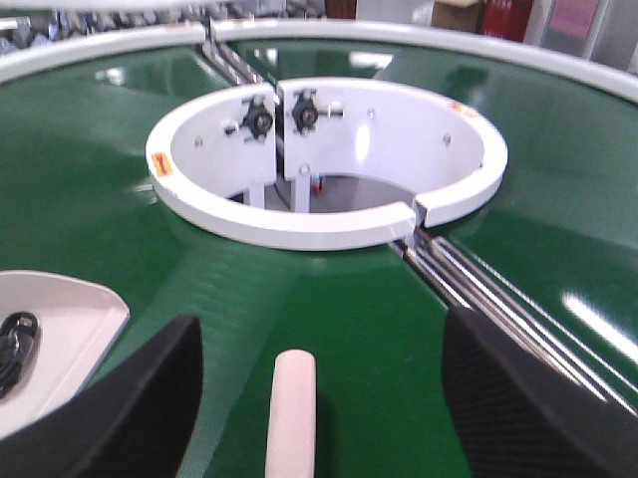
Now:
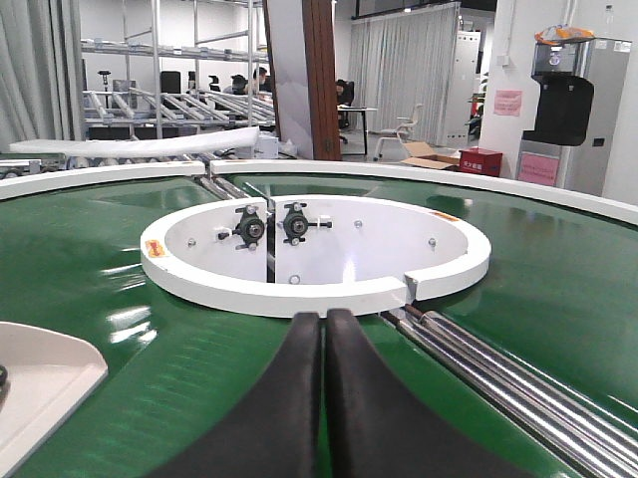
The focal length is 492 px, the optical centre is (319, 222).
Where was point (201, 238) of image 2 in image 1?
[208, 135]
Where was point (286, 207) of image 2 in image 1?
[295, 94]
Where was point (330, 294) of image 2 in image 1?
[338, 227]
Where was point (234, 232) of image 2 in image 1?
[242, 125]
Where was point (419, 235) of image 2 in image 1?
[434, 129]
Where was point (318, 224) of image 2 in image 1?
[329, 113]
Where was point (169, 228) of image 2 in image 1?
[174, 133]
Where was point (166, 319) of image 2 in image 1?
[181, 248]
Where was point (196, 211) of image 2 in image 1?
[201, 107]
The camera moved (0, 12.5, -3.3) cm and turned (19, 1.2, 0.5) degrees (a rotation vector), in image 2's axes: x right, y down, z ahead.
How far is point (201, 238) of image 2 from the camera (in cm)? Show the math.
In image 1: (208, 135)
Lens distortion: small
Corrected for the turn = (208, 135) rotated by (-19, -1.2, -0.5) degrees = (197, 301)
Parallax in y = 301 - 238 = 63 px
Pixels from centre = 301 - 222 = 79 px
Depth = (focal length * move down - pixels from centre * move ahead) / parallax = (492 * 12.5 - 79 * (-3.3)) / 63 = (6150 - (-260.7)) / 63 = 6410.7 / 63 = 101.8 cm
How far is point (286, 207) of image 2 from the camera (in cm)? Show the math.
In image 1: (295, 94)
Lens distortion: small
Corrected for the turn = (295, 94) rotated by (-19, -1.2, -0.5) degrees = (285, 260)
Parallax in y = 260 - 207 = 53 px
Pixels from centre = 260 - 222 = 38 px
Depth = (focal length * move down - pixels from centre * move ahead) / parallax = (492 * 12.5 - 38 * (-3.3)) / 53 = (6150 - (-125.4)) / 53 = 6275.4 / 53 = 118.4 cm
